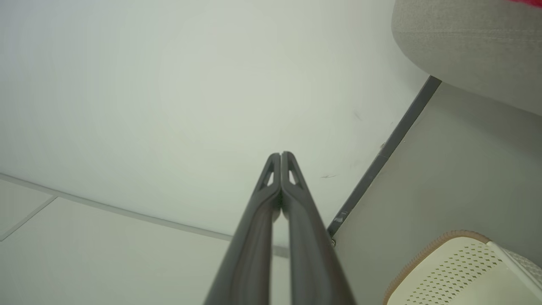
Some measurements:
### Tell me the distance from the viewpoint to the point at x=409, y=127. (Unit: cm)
76.7 cm

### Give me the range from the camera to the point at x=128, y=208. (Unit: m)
1.008 m

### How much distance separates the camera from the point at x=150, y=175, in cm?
89.3 cm

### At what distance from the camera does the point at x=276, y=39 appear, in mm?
610 mm

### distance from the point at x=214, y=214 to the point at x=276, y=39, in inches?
31.6 in

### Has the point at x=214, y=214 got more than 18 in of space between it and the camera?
Yes

